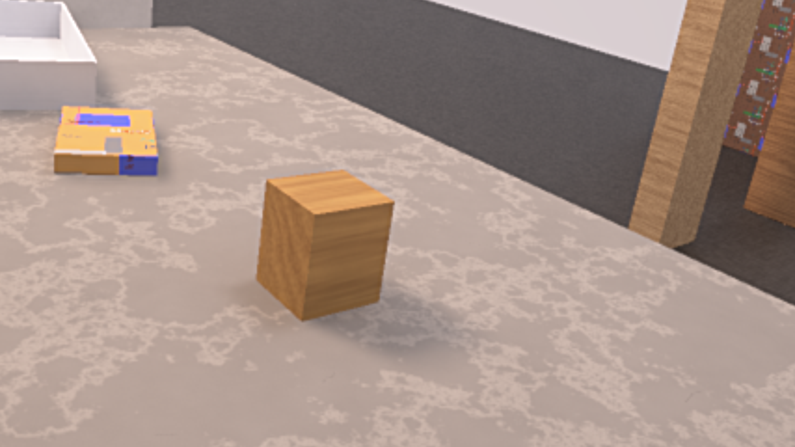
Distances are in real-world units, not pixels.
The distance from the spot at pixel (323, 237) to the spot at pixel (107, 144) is 23.8 cm.
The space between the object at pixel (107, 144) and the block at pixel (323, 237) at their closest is 15.7 cm.
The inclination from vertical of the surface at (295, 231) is 0 degrees.
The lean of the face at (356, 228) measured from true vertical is 0 degrees.
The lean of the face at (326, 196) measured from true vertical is 90 degrees.
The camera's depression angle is 23 degrees.
